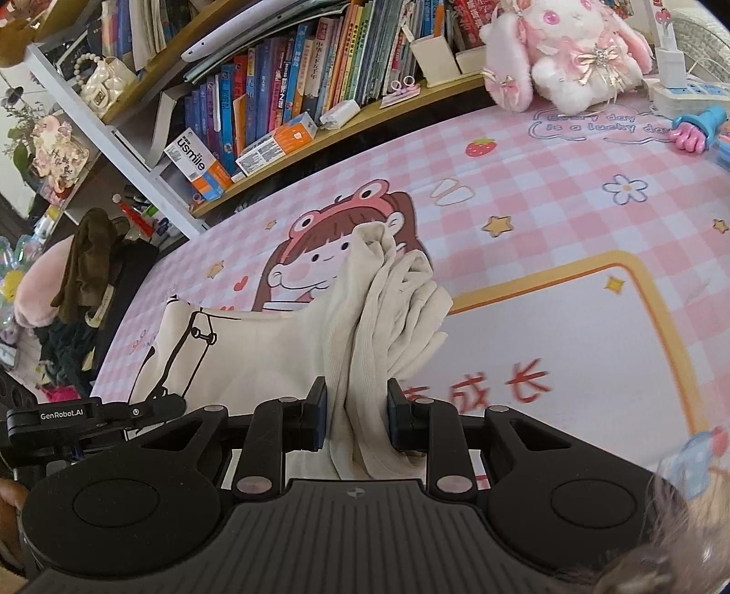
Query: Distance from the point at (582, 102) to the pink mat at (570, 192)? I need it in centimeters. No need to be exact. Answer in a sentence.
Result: The real-world distance between the pink mat at (570, 192) and the point at (582, 102) is approximately 14 centimetres.
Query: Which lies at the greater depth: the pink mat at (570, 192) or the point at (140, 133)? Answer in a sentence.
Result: Between the pink mat at (570, 192) and the point at (140, 133), the greater distance from the camera belongs to the point at (140, 133).
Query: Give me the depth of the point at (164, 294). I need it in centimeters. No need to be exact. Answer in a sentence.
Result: The picture puts the point at (164, 294) at a depth of 56 centimetres.
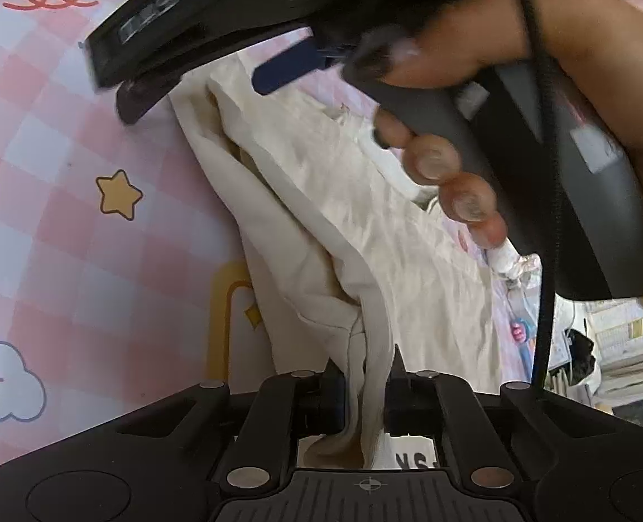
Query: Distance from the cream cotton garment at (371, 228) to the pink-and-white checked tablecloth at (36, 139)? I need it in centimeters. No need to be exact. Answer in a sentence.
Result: The real-world distance between the pink-and-white checked tablecloth at (36, 139) and the cream cotton garment at (371, 228) is approximately 28 centimetres.
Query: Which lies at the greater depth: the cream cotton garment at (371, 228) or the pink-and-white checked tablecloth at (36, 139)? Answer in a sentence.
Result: Between the cream cotton garment at (371, 228) and the pink-and-white checked tablecloth at (36, 139), the greater distance from the camera belongs to the cream cotton garment.
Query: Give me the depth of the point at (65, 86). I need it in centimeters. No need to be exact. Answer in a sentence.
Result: The picture puts the point at (65, 86) at a depth of 16 centimetres.
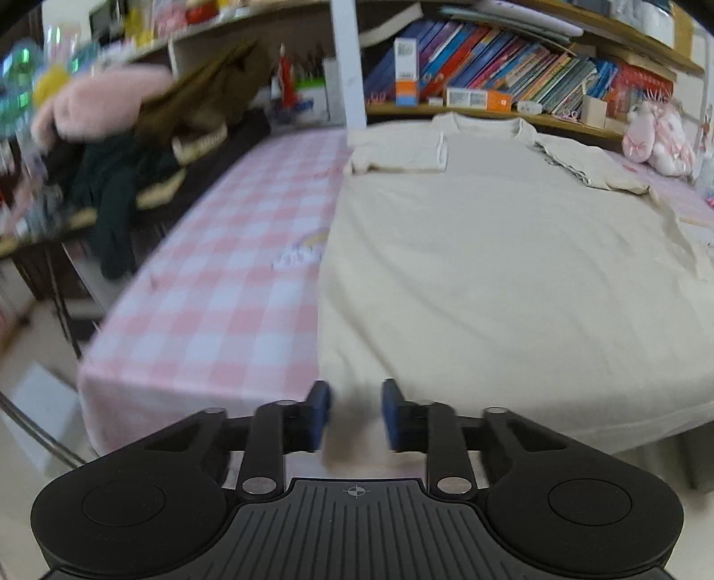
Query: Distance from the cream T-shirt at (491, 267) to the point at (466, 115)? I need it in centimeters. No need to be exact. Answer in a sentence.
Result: The real-world distance between the point at (466, 115) and the cream T-shirt at (491, 267) is approximately 50 centimetres.
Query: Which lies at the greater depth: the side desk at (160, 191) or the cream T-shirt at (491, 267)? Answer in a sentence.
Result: Between the side desk at (160, 191) and the cream T-shirt at (491, 267), the greater distance from the camera belongs to the side desk.
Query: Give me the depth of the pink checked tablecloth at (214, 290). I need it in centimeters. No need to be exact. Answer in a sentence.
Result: The picture puts the pink checked tablecloth at (214, 290) at a depth of 25 centimetres.
